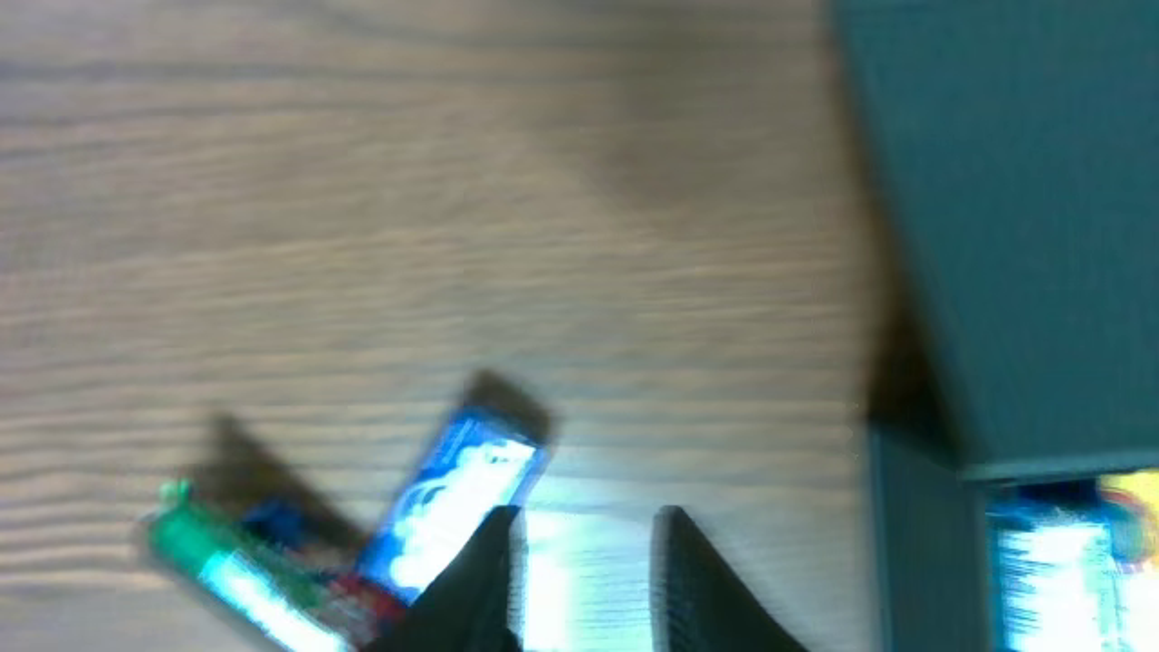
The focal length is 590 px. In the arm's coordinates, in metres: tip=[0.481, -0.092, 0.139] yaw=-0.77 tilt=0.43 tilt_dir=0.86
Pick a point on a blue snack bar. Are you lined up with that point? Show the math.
Blue snack bar: pixel (484, 460)
Where the gripper would land: (592, 398)
Offset right in the image ≈ -0.041 m
Offset up in the image ≈ -0.021 m
Image right, in the arm's axes = (cos(yaw), sin(yaw)) = (cos(-0.77), sin(-0.77)) = (0.718, -0.696)
Image up, in the arm's axes = (-sin(yaw), cos(yaw)) = (0.696, 0.718)
Move = offset right × image right + offset up × image up = -0.041 × (0.718, -0.696) + (-0.021) × (0.696, 0.718) = (-0.044, 0.013) m
New position = tip + move = (0.481, -0.092) + (-0.044, 0.013) = (0.437, -0.079) m
Length of the move = √((-0.044)² + 0.013²) = 0.046 m
Lined up (within 0.02 m)? 0.046 ≥ 0.02, so no
